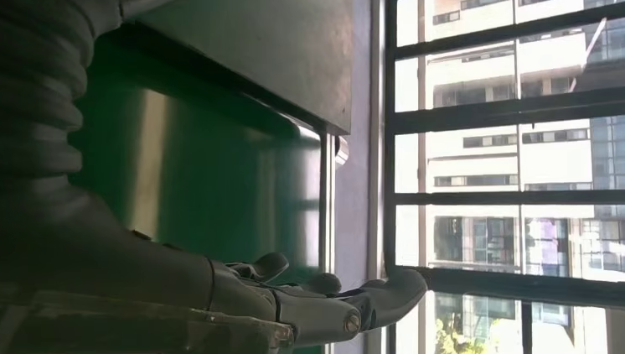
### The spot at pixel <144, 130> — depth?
0.429 metres

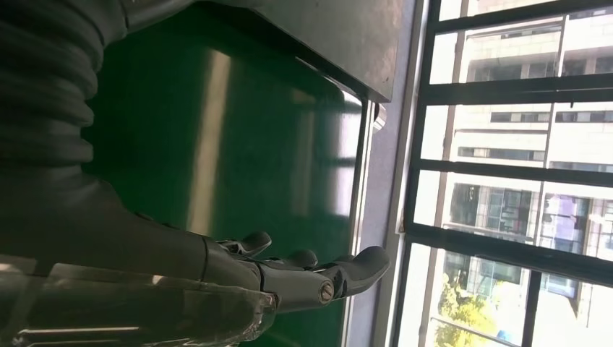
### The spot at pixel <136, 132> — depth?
0.341 metres

